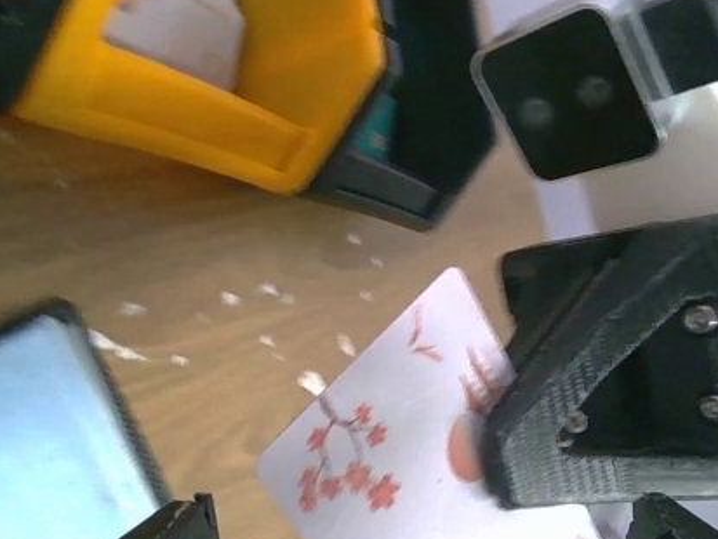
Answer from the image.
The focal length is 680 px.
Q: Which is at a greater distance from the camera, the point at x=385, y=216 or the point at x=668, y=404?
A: The point at x=385, y=216
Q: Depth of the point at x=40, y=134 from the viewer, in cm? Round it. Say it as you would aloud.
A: Twenty-three centimetres
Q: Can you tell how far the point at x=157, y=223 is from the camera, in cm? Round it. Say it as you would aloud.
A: Twenty-seven centimetres
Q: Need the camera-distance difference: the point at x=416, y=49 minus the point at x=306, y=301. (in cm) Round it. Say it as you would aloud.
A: Six centimetres
